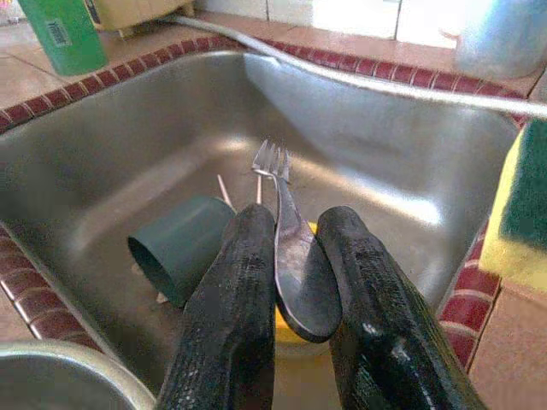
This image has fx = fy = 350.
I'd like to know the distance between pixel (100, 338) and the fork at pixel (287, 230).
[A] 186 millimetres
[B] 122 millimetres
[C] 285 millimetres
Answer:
B
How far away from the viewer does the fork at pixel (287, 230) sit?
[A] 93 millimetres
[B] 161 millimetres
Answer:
A
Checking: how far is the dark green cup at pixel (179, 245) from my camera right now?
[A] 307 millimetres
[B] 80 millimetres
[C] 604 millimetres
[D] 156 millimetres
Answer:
A
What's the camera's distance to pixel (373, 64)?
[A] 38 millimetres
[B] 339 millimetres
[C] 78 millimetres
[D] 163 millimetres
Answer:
B
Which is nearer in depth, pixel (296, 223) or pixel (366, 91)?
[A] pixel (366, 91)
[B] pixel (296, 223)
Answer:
B
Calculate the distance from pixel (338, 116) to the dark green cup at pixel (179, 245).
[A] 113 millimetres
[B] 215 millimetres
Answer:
B
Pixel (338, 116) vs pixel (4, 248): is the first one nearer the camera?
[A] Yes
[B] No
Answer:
B
